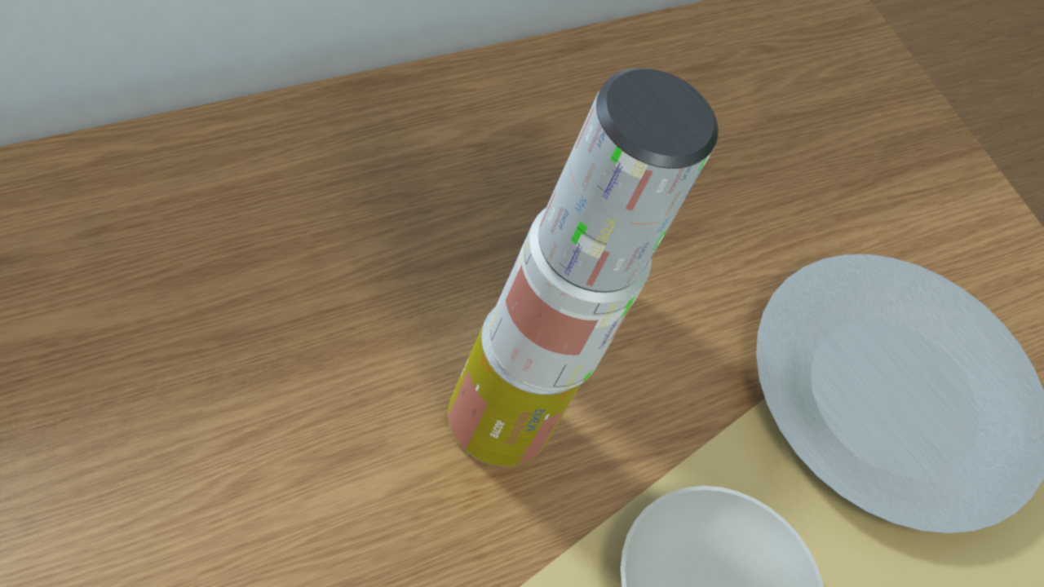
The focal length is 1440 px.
The distance from the camera to the surface at (667, 252) comes out to 1.140 m.
Relative to the camera, the surface at (510, 437) sits at a depth of 0.956 m.
The camera sees the plate at (903, 393) at a depth of 1.113 m.
Comparing the can at (626, 178) with the surface at (804, 384), the object at greater depth is the surface at (804, 384).
Of the surface at (929, 486) and the surface at (882, 200), the one in front from the camera's view is the surface at (929, 486).
